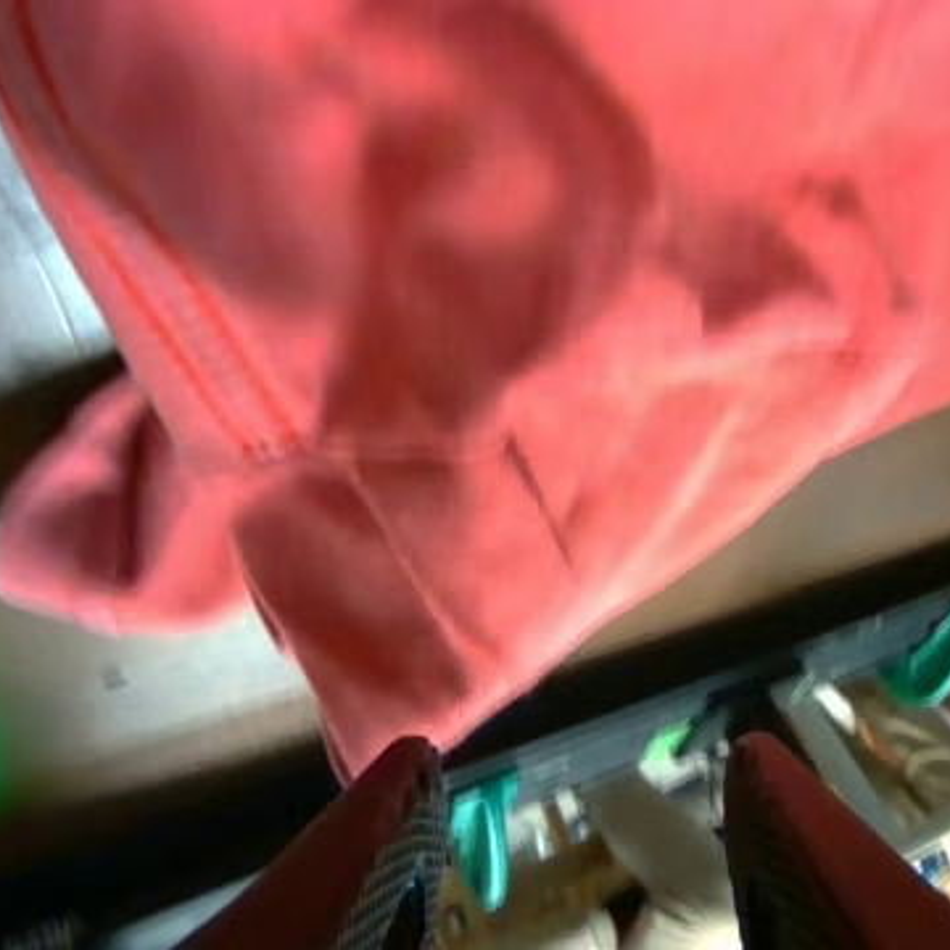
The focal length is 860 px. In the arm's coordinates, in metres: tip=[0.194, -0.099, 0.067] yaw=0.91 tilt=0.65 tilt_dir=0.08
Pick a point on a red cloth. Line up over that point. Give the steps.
Red cloth: pixel (529, 344)
Going straight down, the gripper lands at: (383, 380)
Error right in the image ≈ 0.023 m
Error up in the image ≈ -0.001 m
Image right, in the arm's axes = (cos(yaw), sin(yaw)) = (cos(0.91), sin(0.91)) = (0.614, 0.790)
Image up, in the arm's axes = (-sin(yaw), cos(yaw)) = (-0.790, 0.614)
Move = error right × image right + error up × image up = 0.023 × (0.614, 0.790) + (-0.001) × (-0.790, 0.614) = (0.015, 0.018) m
Target = tip + move = (0.194, -0.099) + (0.015, 0.018) = (0.209, -0.081) m
Length of the move = √(0.015² + 0.018²) = 0.023 m
Lined up before moving (within 0.02 m)? 0.023 ≥ 0.02, so no
